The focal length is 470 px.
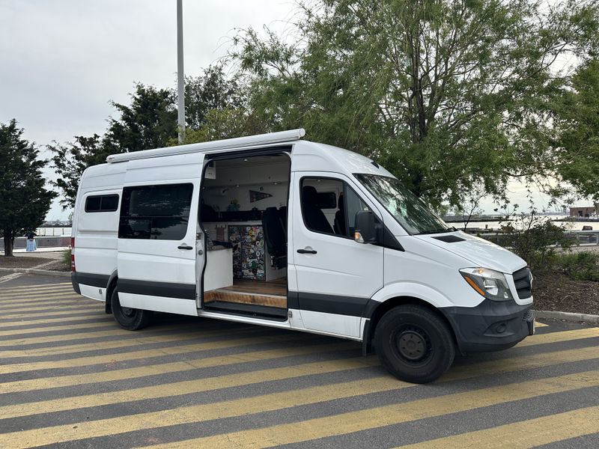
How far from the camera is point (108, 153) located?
17.0m

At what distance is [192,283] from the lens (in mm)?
6391

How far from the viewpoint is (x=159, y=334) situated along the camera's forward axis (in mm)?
7227

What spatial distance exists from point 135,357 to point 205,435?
8.49ft

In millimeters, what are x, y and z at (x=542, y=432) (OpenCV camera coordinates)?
(1977, 1697, 3826)

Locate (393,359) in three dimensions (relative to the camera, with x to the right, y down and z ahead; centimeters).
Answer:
(99, 143, 497)

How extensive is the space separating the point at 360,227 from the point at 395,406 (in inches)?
70.0

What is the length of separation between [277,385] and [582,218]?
27.5 feet

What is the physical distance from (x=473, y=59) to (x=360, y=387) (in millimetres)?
6211

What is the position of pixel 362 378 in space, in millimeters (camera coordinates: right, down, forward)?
(681, 1677, 5125)

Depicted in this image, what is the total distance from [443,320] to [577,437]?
147 cm

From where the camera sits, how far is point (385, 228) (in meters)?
5.05

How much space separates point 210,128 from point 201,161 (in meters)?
7.71

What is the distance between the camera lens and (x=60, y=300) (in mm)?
10375

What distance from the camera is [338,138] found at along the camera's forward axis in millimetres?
8836

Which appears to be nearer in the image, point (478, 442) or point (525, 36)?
point (478, 442)

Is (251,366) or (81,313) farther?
(81,313)

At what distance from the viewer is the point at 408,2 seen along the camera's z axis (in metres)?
8.03

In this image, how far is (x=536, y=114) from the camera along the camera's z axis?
26.1 ft

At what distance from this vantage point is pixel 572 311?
7898 mm

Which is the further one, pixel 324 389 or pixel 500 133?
pixel 500 133

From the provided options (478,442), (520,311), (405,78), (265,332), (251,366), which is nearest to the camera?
(478,442)

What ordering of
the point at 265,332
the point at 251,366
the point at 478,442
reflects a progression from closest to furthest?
the point at 478,442 < the point at 251,366 < the point at 265,332
